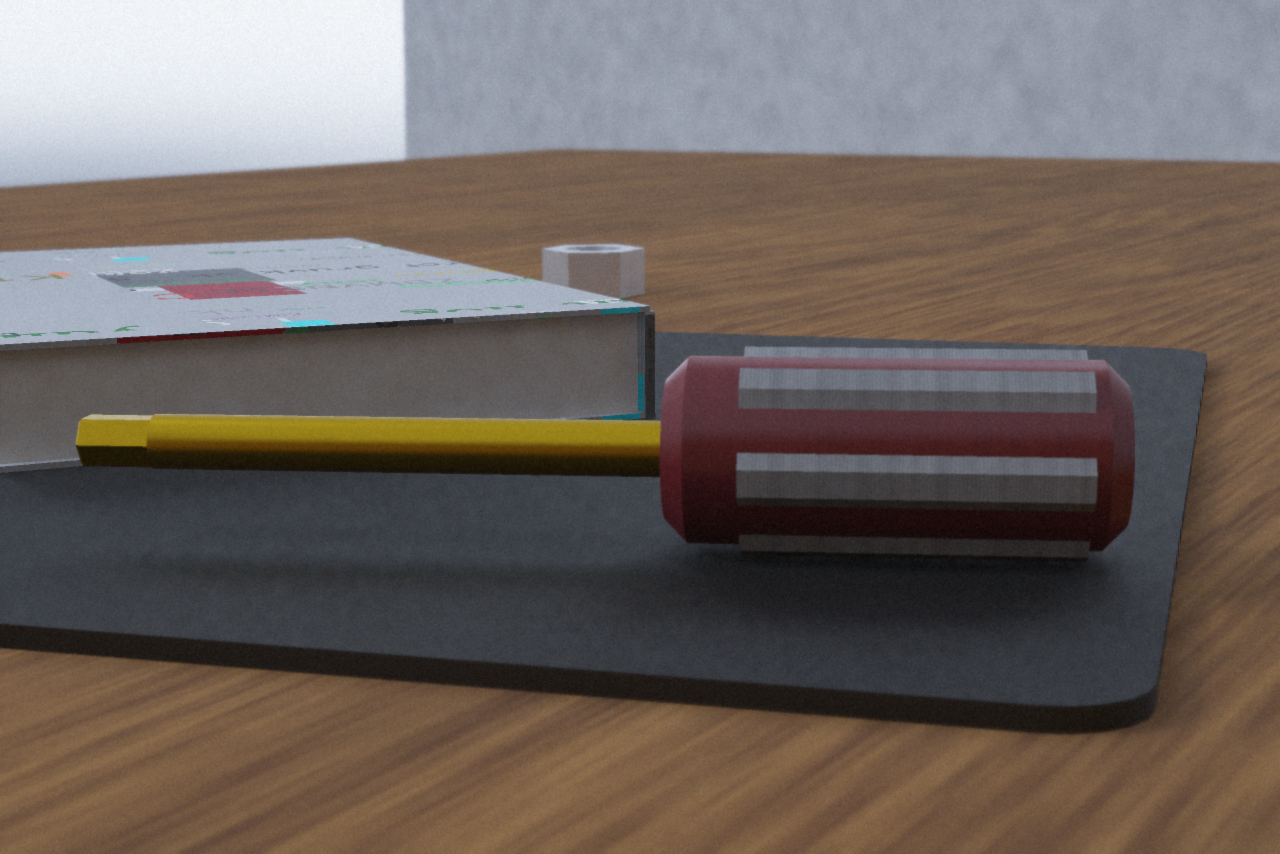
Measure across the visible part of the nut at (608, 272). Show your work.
Physical size ≈ 2.9 cm
Edge pixels: (542, 272), (644, 272)
Size in pixels = 644 - 542 = 102 px
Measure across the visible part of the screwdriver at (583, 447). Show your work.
Physical size ≈ 13.8 cm
Edge pixels: (76, 438), (1134, 457)
Size in pixels = sqrt((1134 - 76)^2 + (457 - 438)^2) = 1058 px
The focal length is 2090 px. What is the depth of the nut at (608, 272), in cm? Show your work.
Distance = focal length * physical size / size in pixels = 2090 * 2.9 / 102 = 59.4 cm
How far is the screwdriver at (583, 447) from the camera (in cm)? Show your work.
Distance = focal length * physical size / size in pixels = 2090 * 13.8 / 1058 = 27.3 cm
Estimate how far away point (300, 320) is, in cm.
35.5
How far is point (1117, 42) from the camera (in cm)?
350.1
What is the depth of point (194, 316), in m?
0.361
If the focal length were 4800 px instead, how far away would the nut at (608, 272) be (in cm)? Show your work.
Distance = focal length * physical size / size in pixels = 4800 * 2.9 / 102 = 136.5 cm
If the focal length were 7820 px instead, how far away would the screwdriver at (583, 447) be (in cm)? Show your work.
Distance = focal length * physical size / size in pixels = 7820 * 13.8 / 1058 = 102.0 cm
